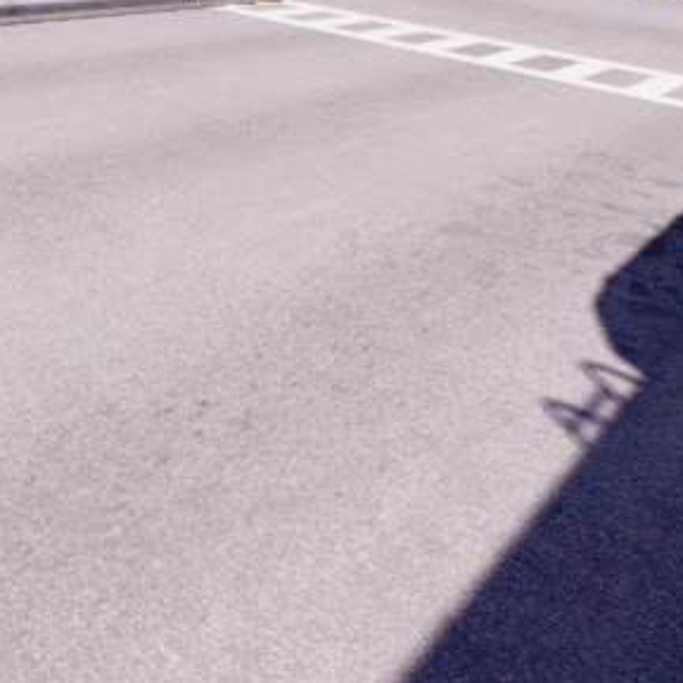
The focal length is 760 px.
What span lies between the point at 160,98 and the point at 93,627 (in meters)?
8.69

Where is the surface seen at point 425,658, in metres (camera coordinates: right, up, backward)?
(0.33, -1.31, -3.15)

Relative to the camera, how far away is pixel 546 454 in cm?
448

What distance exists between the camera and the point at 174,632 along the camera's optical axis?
3051 mm

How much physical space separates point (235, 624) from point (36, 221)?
14.8ft

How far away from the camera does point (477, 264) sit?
669 cm

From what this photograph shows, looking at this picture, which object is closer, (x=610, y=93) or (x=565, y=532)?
(x=565, y=532)

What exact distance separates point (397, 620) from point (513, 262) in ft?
13.8

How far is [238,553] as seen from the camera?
3474mm

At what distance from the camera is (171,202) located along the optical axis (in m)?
7.09

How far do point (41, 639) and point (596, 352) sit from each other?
13.7 ft

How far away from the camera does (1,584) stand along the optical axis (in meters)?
3.11

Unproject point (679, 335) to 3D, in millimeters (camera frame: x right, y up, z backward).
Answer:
(2476, 27, -5999)

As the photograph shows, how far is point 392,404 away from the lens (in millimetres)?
4701

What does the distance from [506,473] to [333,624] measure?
1492mm

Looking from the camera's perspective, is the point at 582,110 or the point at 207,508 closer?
the point at 207,508

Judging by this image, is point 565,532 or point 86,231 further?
point 86,231

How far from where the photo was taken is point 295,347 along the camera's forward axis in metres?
5.13

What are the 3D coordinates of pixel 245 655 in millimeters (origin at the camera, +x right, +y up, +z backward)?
(-403, -1281, -3013)

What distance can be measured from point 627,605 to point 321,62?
11668 mm

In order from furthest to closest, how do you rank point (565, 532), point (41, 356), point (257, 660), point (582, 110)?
point (582, 110) > point (41, 356) > point (565, 532) > point (257, 660)

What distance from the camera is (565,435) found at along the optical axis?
15.3 ft

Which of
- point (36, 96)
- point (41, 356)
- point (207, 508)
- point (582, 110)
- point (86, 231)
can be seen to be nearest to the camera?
point (207, 508)
